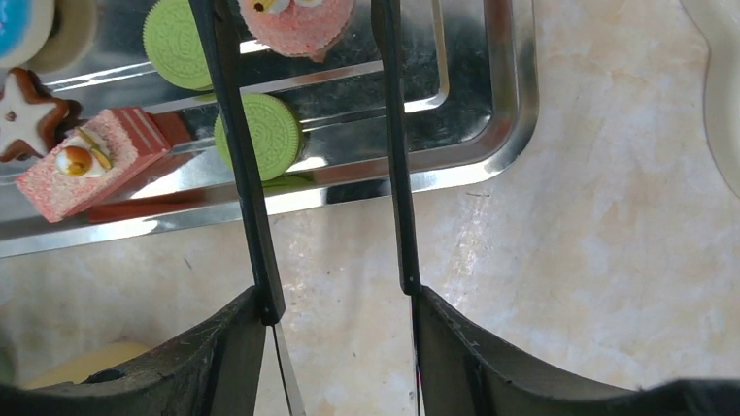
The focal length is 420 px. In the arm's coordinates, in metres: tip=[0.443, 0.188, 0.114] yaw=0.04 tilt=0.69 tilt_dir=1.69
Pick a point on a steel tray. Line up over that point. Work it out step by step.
Steel tray: at (467, 36)
Where the gripper would land: (354, 242)
Gap right in the picture ≈ 0.056 m
Gap up in the picture ≈ 0.107 m
Picture right, in the arm's axes = (cos(yaw), sin(yaw)) = (cos(0.04), sin(0.04)) = (0.999, 0.040)
Picture up, in the arm's axes = (-sin(yaw), cos(yaw)) = (-0.040, 0.999)
Move = gap right × picture right + gap up × picture up = 0.056 × (0.999, 0.040) + 0.107 × (-0.040, 0.999) = (0.052, 0.109) m
Goal = tip + move = (0.443, 0.188) + (0.052, 0.109) = (0.495, 0.297) m
Distance to move = √(0.052² + 0.109²) = 0.121 m
Already lined up (within 0.02 m)? 0.121 ≥ 0.02, so no
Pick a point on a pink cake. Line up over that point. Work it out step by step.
Pink cake: at (123, 131)
Where the gripper would land: (354, 242)
Gap right in the picture ≈ -0.107 m
Gap up in the picture ≈ 0.059 m
Picture right, in the arm's axes = (cos(yaw), sin(yaw)) = (cos(0.04), sin(0.04)) = (0.999, 0.040)
Picture up, in the arm's axes = (-sin(yaw), cos(yaw)) = (-0.040, 0.999)
Move = gap right × picture right + gap up × picture up = -0.107 × (0.999, 0.040) + 0.059 × (-0.040, 0.999) = (-0.109, 0.055) m
Goal = tip + move = (0.443, 0.188) + (-0.109, 0.055) = (0.334, 0.243) m
Distance to move = √((-0.109)² + 0.055²) = 0.122 m
Already lined up (within 0.02 m)? 0.122 ≥ 0.02, so no
